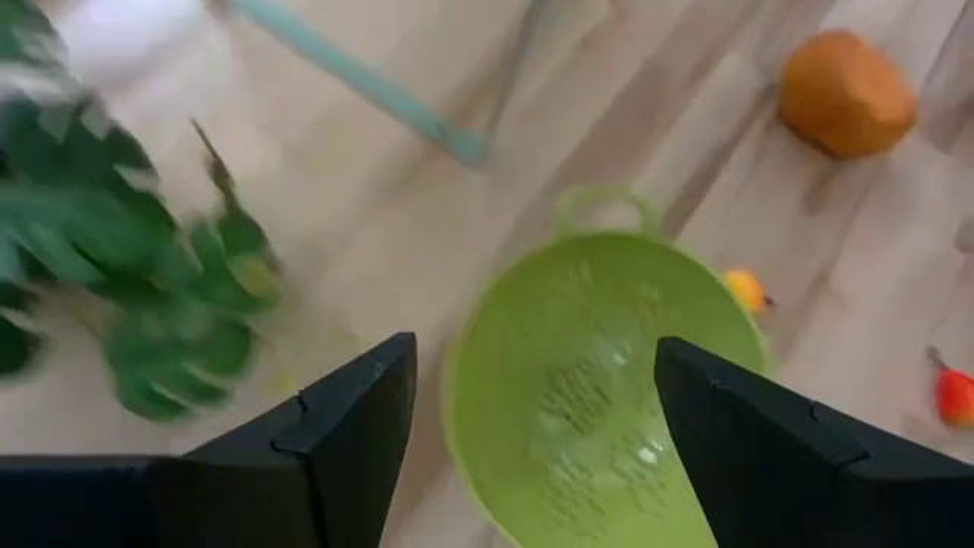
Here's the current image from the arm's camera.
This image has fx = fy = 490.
Operator: If the photo were a map with north at the top, would the small fruit at pixel (945, 393) be north of the orange oblong fruit at pixel (846, 98)?
Robot: No
Operator: If this photo were rotated a quarter turn anticlockwise, which part would the orange oblong fruit at pixel (846, 98) end up in, top or bottom?
Robot: Top
